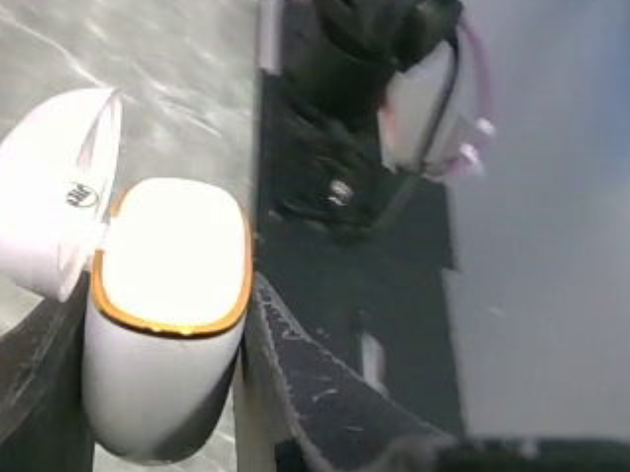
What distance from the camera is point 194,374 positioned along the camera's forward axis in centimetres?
10.2

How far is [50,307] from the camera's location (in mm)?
116

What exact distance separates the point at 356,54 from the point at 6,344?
0.37m

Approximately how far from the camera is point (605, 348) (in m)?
0.48

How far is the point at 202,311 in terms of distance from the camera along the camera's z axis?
101mm

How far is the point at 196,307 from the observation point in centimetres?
10.1

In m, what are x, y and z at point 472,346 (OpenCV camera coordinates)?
(0.085, 0.060, 0.445)

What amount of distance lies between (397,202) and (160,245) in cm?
37.8

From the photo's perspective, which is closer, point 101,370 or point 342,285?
point 101,370

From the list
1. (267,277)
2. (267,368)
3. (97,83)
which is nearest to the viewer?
(267,368)

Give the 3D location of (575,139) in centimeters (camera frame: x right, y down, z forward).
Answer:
(18.4, -7.0, 58.1)

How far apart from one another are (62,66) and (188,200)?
37.4 cm

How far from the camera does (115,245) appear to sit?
106 mm

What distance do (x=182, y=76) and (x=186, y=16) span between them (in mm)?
59

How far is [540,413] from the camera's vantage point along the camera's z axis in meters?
0.43

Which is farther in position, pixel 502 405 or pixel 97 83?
pixel 97 83

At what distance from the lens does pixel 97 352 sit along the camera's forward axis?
0.10 metres

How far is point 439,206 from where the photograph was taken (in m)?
0.50

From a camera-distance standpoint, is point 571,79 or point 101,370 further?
point 571,79

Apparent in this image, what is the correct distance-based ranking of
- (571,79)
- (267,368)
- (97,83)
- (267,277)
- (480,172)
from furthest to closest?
(571,79)
(480,172)
(97,83)
(267,277)
(267,368)

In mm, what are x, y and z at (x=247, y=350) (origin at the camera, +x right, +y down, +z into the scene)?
(-9, 15, 103)

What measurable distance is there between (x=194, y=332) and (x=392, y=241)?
37.3 centimetres

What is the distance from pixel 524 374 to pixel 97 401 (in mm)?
375
